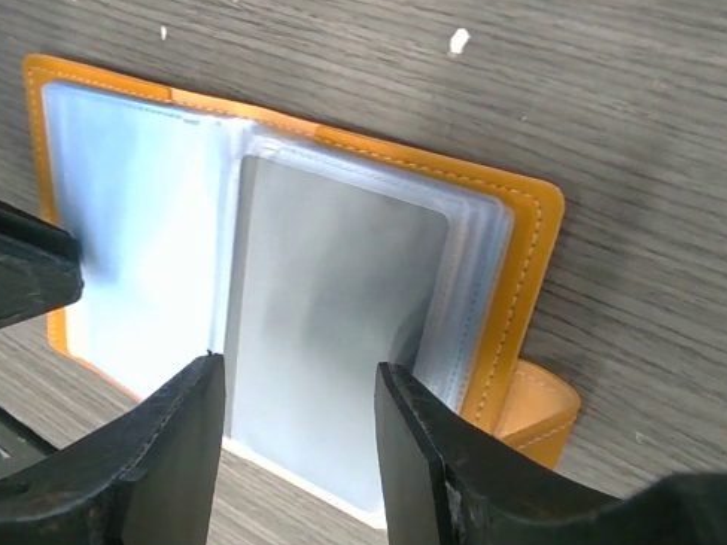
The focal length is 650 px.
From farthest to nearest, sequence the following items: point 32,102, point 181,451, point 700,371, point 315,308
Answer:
1. point 32,102
2. point 315,308
3. point 700,371
4. point 181,451

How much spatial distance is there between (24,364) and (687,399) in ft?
0.76

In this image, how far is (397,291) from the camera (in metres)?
0.15

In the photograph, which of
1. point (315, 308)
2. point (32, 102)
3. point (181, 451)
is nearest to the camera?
point (181, 451)

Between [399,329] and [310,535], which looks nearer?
[399,329]

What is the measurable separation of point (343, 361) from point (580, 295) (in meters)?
0.06

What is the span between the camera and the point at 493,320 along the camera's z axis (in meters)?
0.15

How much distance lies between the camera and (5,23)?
19.4cm

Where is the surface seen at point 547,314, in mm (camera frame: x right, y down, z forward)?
(40, 10, 146)

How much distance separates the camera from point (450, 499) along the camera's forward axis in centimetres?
7.5

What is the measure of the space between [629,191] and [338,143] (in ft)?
0.21

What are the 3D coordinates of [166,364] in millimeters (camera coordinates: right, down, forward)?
(-61, 28, 194)

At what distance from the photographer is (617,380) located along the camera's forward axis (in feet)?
0.47

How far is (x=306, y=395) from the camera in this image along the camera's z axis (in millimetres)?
170

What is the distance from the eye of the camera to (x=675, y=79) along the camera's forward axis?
123 mm

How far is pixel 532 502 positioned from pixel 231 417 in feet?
0.41

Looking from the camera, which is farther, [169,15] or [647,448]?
[169,15]

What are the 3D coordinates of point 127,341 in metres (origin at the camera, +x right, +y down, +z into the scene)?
(-0.076, 0.022, 0.200)

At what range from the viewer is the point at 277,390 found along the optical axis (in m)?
0.17

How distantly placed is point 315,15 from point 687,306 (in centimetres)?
10.1

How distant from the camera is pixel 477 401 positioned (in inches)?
5.97
